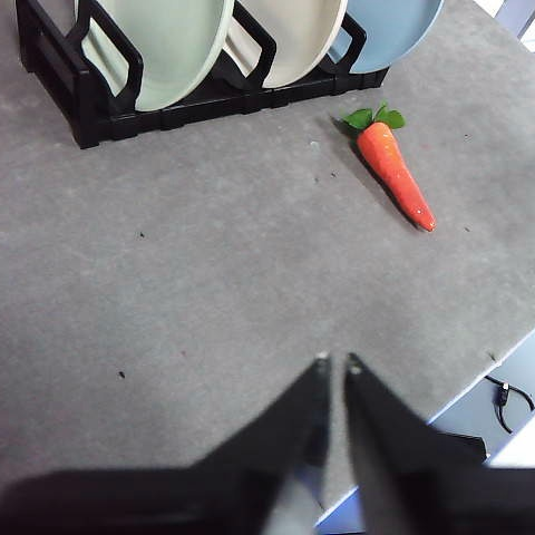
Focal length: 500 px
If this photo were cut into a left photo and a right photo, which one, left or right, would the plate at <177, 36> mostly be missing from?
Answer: Right
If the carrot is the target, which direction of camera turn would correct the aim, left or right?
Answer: Right
